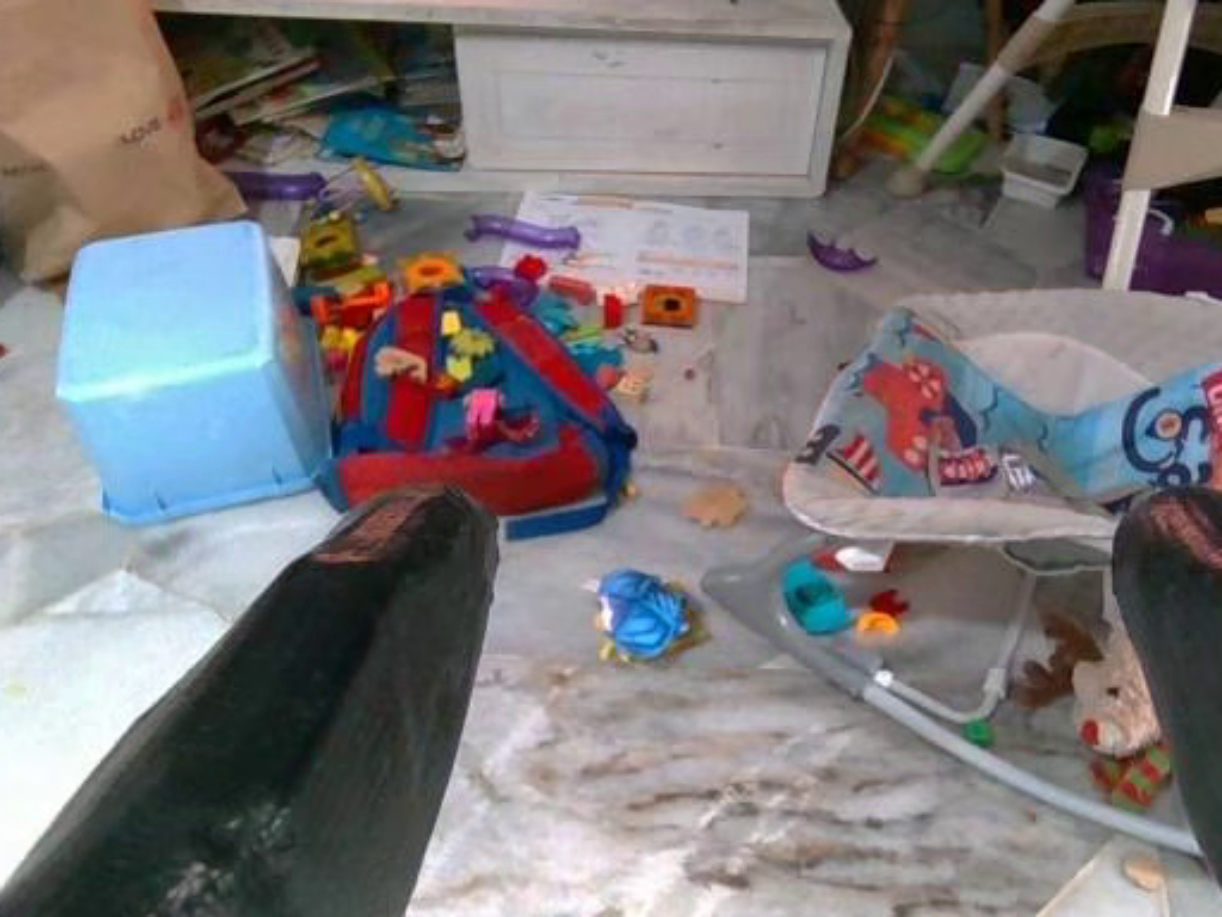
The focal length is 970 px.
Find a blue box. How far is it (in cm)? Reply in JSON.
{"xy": [192, 388], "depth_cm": 93.7}
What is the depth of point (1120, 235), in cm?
111.6
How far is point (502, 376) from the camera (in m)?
1.167
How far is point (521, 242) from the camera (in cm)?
140.8
